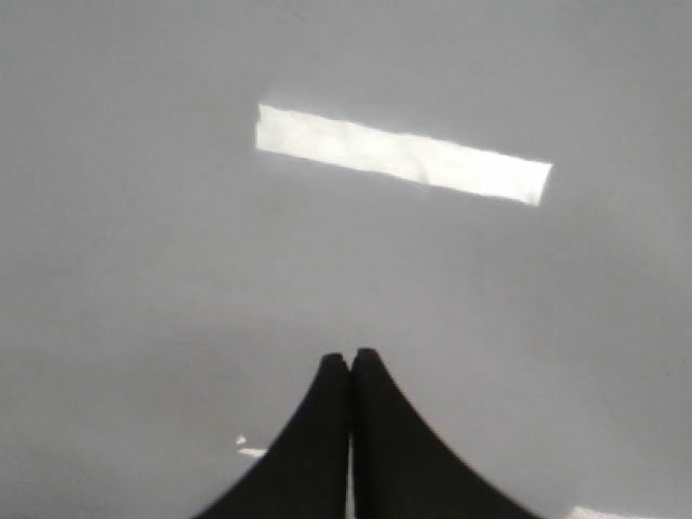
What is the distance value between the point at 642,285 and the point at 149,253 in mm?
197

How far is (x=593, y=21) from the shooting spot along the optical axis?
0.826 ft

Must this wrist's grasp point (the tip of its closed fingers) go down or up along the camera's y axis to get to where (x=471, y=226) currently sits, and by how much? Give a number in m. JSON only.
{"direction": "up", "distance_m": 0.041}

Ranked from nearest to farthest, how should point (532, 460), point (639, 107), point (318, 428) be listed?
point (318, 428), point (532, 460), point (639, 107)

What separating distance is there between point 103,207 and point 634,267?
216 mm

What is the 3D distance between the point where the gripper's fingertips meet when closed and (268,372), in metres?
0.09

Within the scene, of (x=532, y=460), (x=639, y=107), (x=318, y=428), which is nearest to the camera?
(x=318, y=428)

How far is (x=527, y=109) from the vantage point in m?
0.24

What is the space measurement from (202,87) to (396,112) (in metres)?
0.09

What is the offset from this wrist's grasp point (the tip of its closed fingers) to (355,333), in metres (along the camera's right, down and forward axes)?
(0.001, 0.001, 0.089)

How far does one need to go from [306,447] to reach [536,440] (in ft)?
0.48

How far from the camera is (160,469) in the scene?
190 mm

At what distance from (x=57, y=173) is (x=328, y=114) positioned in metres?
0.11

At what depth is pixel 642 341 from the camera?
20.7 cm

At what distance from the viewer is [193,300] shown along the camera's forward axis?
0.21 m

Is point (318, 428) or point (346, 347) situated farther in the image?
point (346, 347)

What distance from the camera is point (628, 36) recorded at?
0.25 metres

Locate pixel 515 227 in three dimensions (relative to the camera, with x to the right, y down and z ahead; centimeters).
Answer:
(6.8, -0.9, 22.0)

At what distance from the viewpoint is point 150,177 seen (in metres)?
0.22

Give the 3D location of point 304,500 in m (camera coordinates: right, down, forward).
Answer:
(-0.006, 0.030, 0.064)

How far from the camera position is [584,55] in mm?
246

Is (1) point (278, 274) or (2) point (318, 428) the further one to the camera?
(1) point (278, 274)

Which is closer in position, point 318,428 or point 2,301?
point 318,428

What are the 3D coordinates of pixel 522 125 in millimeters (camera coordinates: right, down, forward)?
(76, -54, 234)

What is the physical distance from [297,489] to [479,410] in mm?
147

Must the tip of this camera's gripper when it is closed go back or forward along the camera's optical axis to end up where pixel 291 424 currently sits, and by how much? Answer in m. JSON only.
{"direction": "back", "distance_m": 0.033}

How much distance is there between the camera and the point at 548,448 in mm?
195
